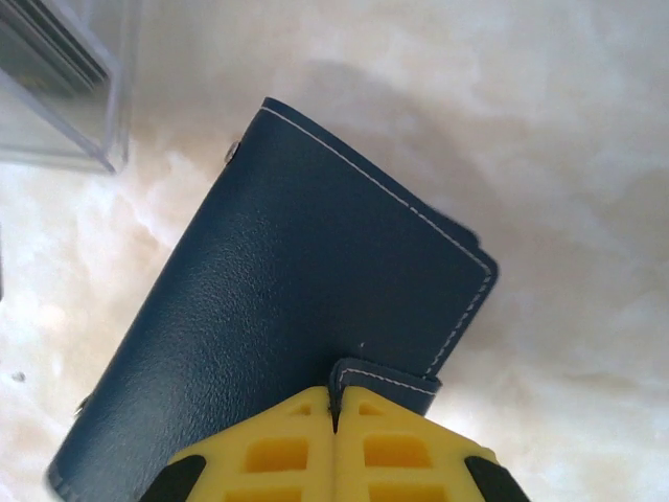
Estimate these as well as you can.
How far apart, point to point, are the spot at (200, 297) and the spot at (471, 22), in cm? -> 10.8 cm.
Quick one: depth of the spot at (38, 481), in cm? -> 15.3 cm.
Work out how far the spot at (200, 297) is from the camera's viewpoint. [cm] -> 9.5 cm.
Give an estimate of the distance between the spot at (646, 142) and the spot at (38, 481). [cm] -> 23.4 cm.
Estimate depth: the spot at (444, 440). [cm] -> 6.7 cm.
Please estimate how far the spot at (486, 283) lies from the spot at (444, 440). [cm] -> 5.3 cm.
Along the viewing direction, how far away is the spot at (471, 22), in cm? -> 11.9 cm.
